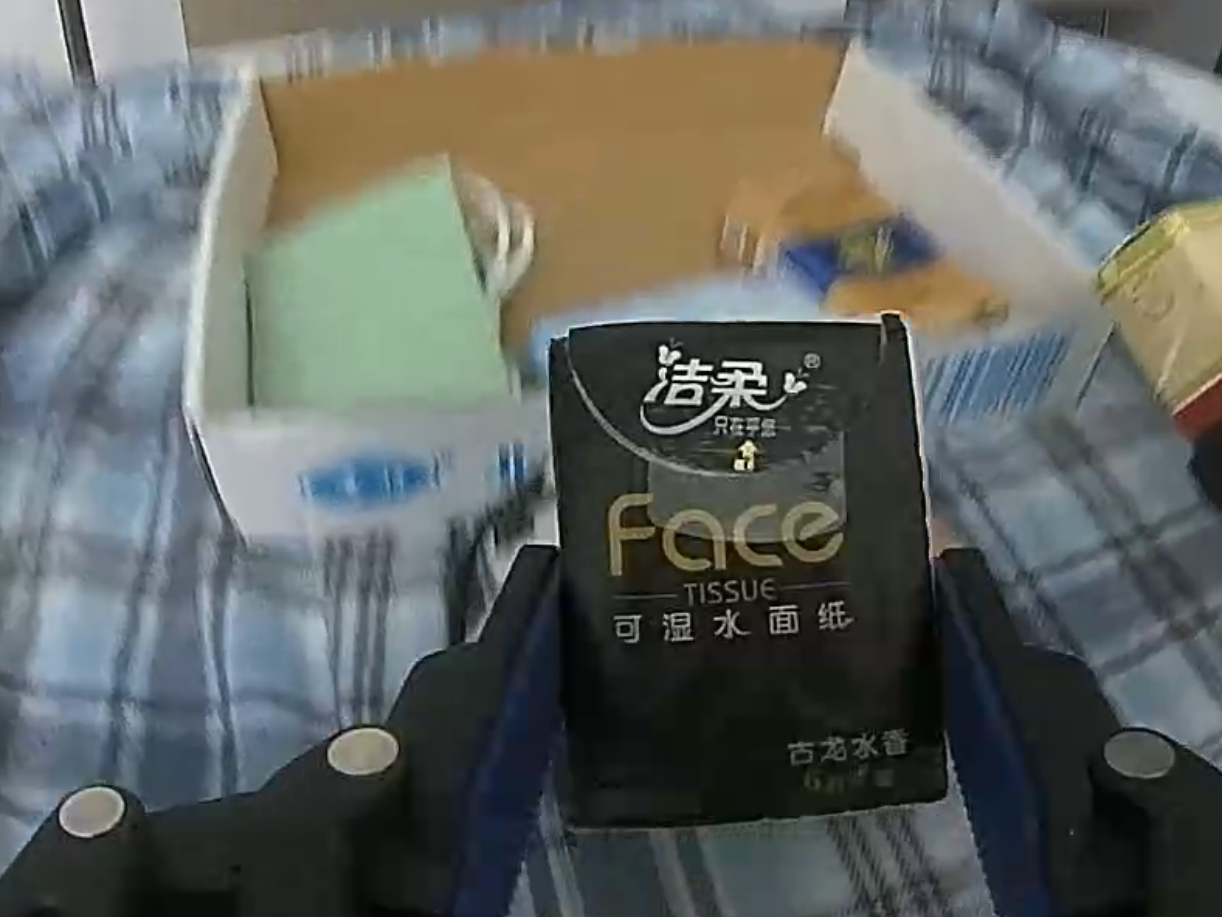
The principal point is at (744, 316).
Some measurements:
If the camera's axes are x right, y down, z forward, what are the coordinates of the black tissue pack relative to the camera, in mm? (-1, 26, 114)
